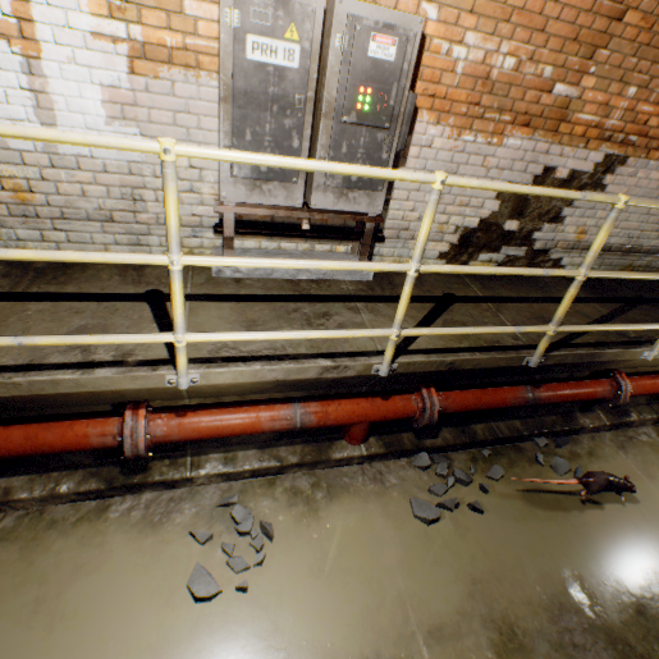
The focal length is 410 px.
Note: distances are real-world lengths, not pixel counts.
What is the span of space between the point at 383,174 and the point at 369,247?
1.53 metres

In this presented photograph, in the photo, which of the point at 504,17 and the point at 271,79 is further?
the point at 504,17

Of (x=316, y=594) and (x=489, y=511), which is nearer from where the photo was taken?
(x=316, y=594)

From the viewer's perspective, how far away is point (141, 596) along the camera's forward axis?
2381 millimetres

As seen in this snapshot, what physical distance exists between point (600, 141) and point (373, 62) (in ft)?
8.09

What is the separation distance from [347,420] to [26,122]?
2856 millimetres

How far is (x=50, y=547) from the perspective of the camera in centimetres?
253

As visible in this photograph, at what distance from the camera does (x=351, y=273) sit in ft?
11.6

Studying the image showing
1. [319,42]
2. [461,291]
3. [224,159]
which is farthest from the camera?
[461,291]

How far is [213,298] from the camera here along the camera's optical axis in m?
3.03

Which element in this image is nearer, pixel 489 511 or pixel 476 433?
pixel 489 511

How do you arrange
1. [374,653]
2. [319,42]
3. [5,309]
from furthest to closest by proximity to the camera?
[5,309], [319,42], [374,653]

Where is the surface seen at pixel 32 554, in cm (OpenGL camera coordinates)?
(-166, -126, -249)

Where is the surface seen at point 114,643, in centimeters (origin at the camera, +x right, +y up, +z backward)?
(-107, -157, -221)

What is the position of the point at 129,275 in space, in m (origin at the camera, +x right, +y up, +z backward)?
(-1.46, 0.40, -3.12)

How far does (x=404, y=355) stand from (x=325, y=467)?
42.8 inches

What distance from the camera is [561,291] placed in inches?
159

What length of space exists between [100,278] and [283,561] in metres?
2.29

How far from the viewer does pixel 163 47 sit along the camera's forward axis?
256 centimetres

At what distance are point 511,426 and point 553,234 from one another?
208 centimetres

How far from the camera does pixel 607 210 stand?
4.09 meters

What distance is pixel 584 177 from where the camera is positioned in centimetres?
377

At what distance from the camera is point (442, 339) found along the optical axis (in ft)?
9.92
